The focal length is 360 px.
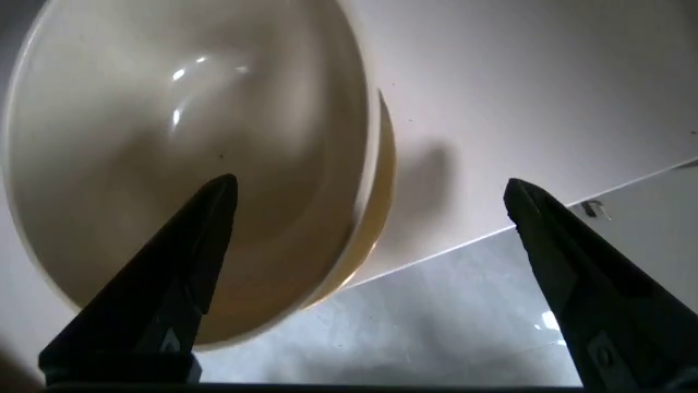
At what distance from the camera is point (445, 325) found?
1.875 feet

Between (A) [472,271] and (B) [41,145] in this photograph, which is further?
(A) [472,271]

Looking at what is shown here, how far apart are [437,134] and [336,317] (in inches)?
19.21

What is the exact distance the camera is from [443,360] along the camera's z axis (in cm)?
56.9

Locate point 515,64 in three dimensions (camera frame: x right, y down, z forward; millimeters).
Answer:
(89, -69, 189)

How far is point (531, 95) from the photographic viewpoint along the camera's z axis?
0.19 m

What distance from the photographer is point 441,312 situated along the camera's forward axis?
0.57m

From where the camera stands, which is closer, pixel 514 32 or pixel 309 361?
pixel 514 32

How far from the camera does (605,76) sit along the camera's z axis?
17.9 cm

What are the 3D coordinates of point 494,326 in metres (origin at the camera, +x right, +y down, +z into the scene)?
(0.228, 0.205, 0.554)

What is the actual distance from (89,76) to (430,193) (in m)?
0.17

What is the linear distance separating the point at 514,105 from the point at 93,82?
20.2cm

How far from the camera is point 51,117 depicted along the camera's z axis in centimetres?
14.7

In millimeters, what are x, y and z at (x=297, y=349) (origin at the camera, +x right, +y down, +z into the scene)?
(-90, 271, 625)

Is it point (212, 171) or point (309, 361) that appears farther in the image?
point (309, 361)

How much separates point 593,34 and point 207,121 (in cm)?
20.1

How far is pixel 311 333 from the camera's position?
62.1cm

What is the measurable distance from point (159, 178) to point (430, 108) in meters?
0.14

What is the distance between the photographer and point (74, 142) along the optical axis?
0.508 ft

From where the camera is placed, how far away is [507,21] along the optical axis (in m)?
0.19

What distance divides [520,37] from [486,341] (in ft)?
1.63
